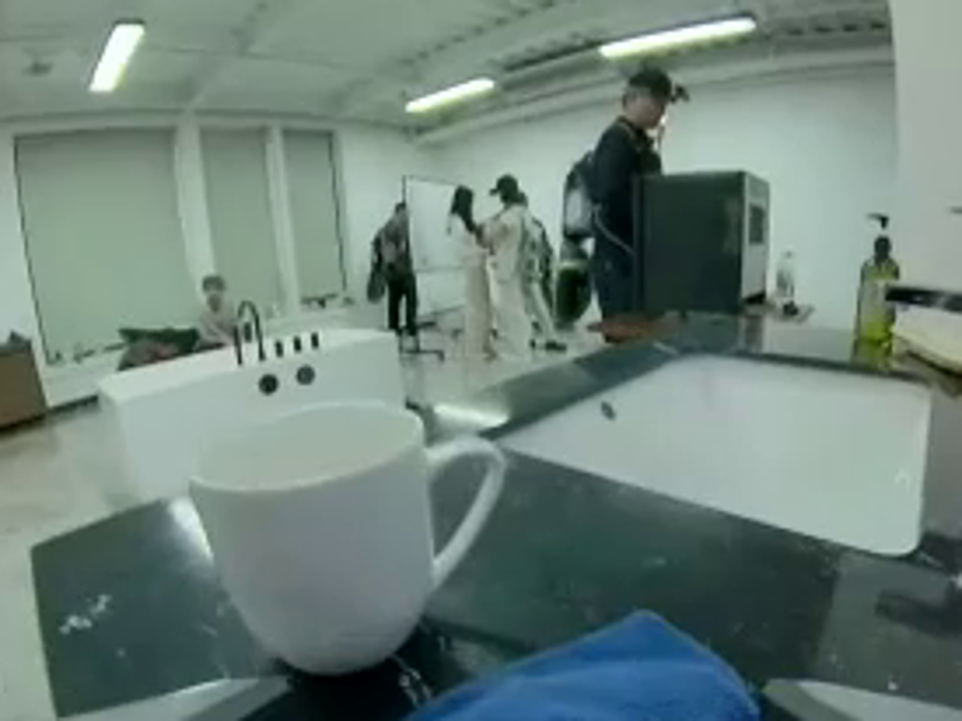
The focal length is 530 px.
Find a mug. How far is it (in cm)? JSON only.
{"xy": [320, 530], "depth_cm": 15.1}
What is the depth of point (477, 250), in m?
4.219
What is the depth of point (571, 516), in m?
0.288
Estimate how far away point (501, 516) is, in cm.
29.1
